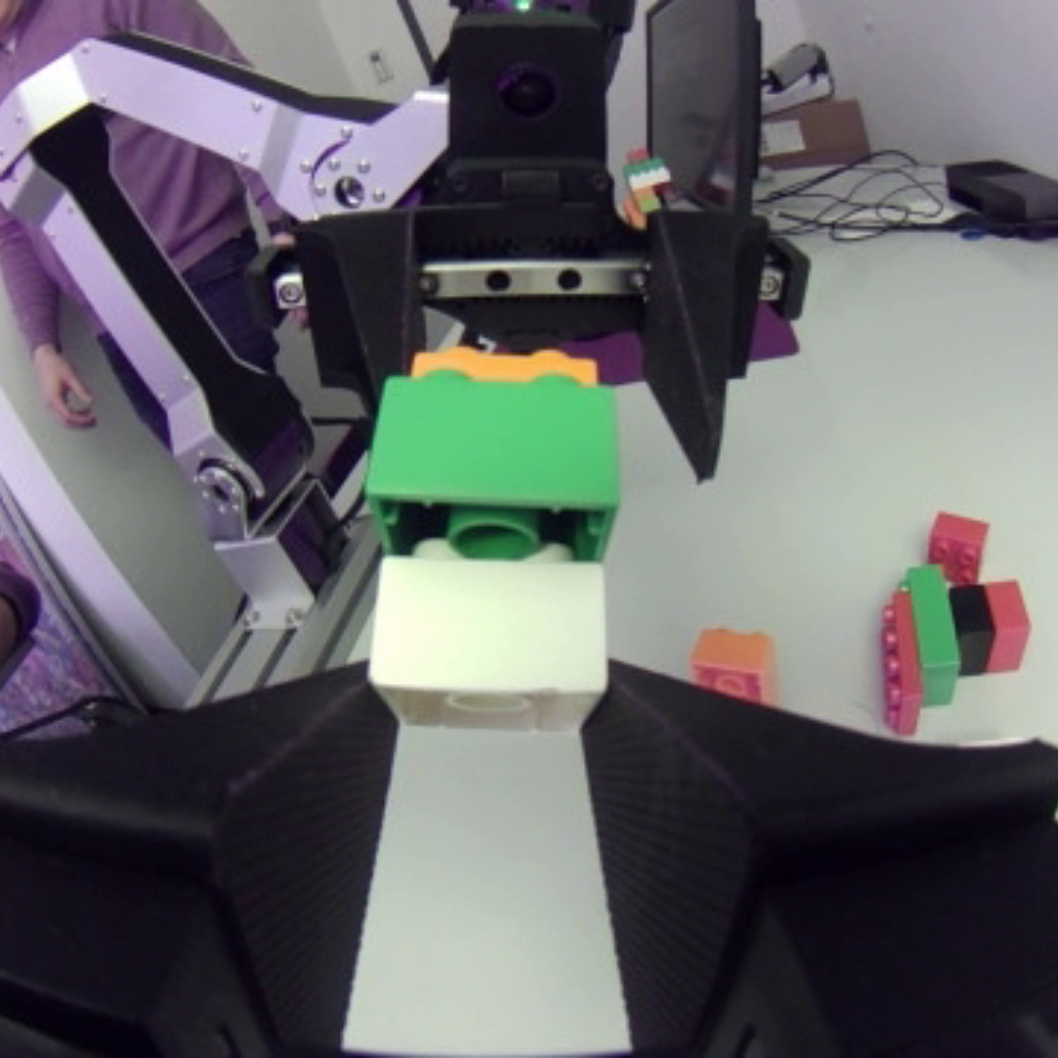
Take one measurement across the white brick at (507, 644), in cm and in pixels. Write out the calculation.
Real size ≈ 3.4 cm
Edge pixels: (370, 637), (602, 649)
Size in pixels = √((602 − 370)² + (649 − 637)²) = 232 px
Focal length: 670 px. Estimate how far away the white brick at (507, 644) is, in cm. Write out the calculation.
Depth = focal length × real size ÷ size in pixels = 670 × 3.4 ÷ 232 = 9.8 cm
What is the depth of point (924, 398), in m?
0.44
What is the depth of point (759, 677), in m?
0.24
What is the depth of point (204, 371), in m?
0.36
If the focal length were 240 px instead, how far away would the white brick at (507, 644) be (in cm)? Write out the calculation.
Depth = focal length × real size ÷ size in pixels = 240 × 3.4 ÷ 232 = 3.5 cm
